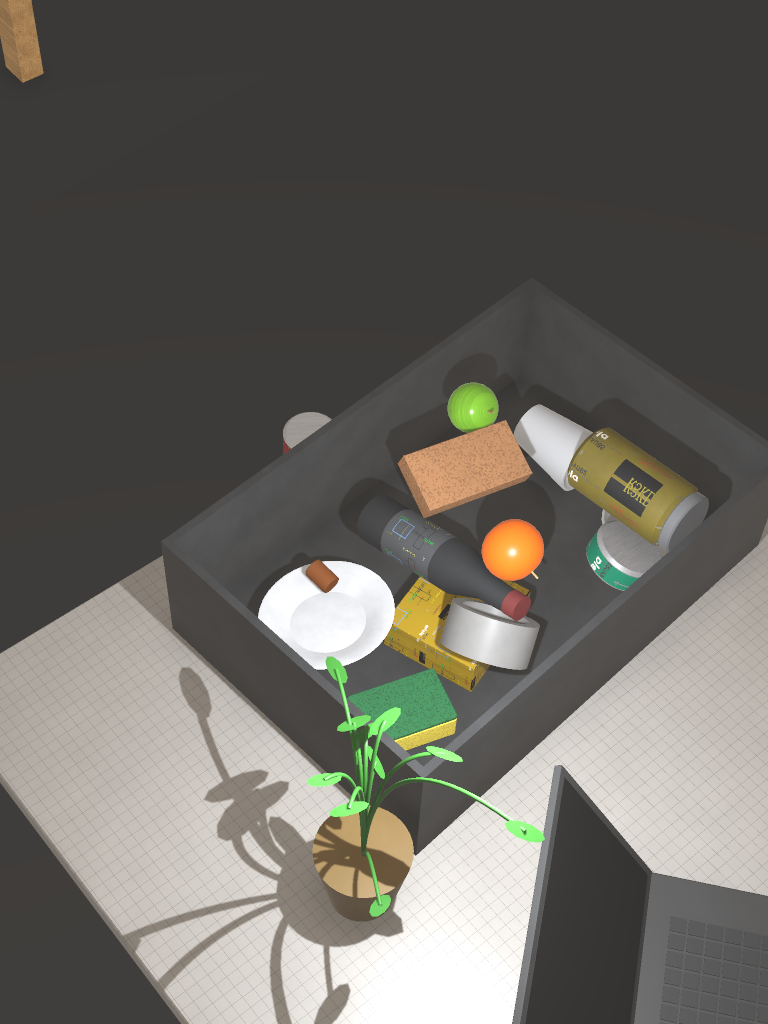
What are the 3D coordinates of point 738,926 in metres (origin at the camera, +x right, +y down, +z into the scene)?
(0.366, 0.428, 1.661)

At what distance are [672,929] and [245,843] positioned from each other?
45.5cm

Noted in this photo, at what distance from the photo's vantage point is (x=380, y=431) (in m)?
1.94

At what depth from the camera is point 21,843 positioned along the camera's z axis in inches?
102.55

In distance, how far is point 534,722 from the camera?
5.699 ft

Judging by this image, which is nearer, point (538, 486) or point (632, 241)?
point (538, 486)

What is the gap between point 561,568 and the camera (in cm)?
194.5

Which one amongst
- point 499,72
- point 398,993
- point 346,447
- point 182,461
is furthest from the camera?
point 499,72

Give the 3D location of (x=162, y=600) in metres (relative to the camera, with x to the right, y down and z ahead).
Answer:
(-0.262, 0.105, 1.904)

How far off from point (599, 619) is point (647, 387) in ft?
1.23

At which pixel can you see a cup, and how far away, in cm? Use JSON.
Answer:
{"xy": [550, 441], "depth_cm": 198.0}

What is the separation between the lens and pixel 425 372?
76.26 inches

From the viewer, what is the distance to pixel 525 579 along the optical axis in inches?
76.14

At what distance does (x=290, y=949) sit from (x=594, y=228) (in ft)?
7.38

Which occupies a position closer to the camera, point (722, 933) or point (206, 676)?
point (722, 933)

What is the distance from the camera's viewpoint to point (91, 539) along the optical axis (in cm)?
298.3

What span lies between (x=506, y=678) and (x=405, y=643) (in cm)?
12.3

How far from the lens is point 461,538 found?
1969 millimetres

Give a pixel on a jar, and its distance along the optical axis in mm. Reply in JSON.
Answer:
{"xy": [636, 489], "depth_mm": 1834}
